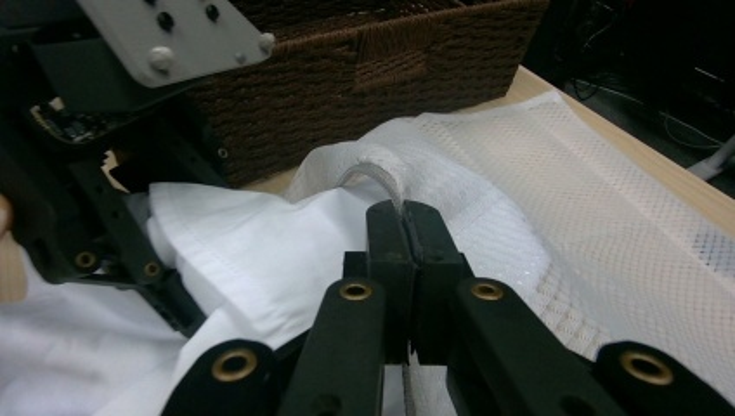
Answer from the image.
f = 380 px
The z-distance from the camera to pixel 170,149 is 16.0 centimeters.
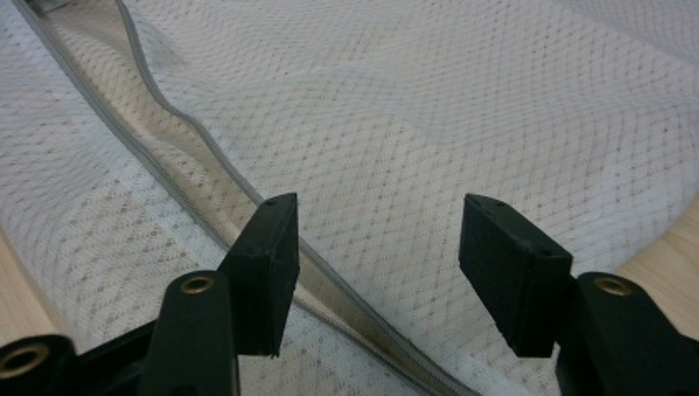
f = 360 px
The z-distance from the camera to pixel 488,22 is 23.8 centimeters.
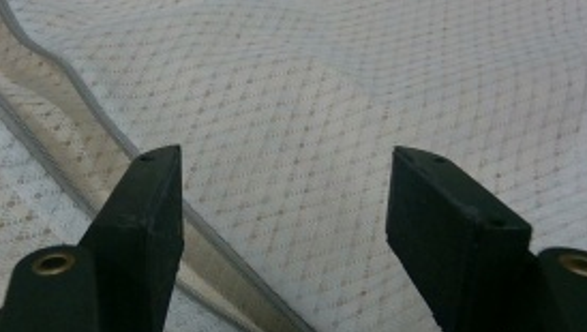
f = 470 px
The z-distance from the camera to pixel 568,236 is 15.9 centimeters.
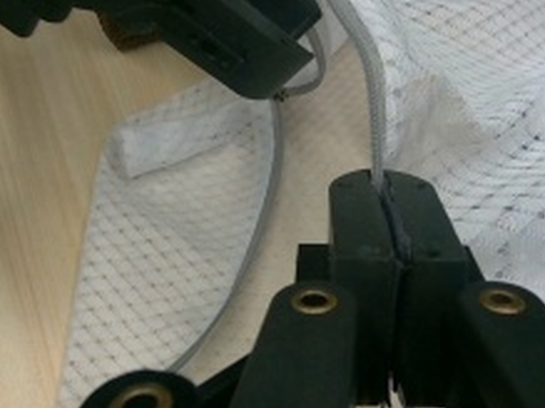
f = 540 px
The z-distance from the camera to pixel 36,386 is 21.0 centimeters.
